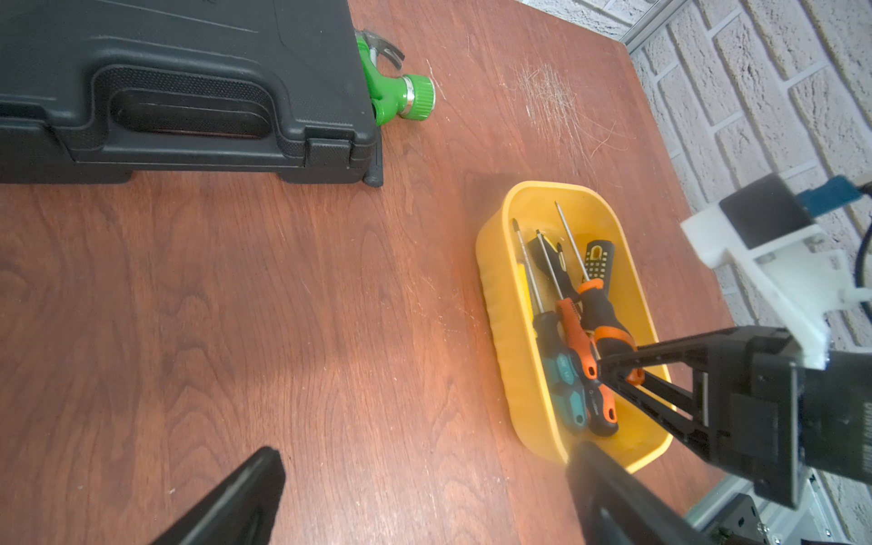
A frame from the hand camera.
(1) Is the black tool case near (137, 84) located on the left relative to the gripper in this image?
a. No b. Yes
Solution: b.
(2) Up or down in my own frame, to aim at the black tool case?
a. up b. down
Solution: a.
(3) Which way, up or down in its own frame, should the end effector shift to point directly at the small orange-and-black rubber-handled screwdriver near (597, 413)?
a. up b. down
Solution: b.
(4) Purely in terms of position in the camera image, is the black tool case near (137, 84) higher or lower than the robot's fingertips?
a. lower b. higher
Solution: b.
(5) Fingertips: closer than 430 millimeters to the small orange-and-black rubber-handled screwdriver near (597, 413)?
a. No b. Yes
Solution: b.
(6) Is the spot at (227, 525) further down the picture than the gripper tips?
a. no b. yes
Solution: b.
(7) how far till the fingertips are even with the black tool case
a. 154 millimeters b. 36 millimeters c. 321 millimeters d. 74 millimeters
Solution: a.
